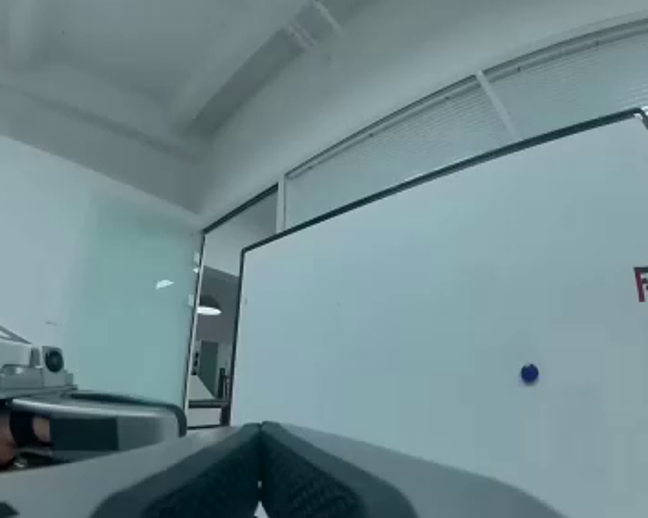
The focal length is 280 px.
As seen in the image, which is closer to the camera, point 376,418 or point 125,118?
point 376,418

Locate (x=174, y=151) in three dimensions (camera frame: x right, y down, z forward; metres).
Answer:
(-1.389, -1.087, 2.342)

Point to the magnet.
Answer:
(529, 370)

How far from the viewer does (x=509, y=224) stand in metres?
0.533

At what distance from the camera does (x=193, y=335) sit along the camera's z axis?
1758mm

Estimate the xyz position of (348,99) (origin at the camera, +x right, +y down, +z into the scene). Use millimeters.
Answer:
(169, -907, 1517)

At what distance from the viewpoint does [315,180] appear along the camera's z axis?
150.8 centimetres

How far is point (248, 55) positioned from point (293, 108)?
2.021 feet

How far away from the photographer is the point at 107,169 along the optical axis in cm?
174.0

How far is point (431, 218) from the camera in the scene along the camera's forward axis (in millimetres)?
639

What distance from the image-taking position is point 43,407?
0.084 meters

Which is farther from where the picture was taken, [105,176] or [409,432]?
[105,176]

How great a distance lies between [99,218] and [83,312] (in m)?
0.666

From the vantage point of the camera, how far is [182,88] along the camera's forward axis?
214.5 centimetres

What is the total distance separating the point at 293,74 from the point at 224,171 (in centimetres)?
97.1

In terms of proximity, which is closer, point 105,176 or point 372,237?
point 372,237

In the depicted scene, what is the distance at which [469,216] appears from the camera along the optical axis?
588 millimetres

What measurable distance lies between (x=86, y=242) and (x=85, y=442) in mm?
1906
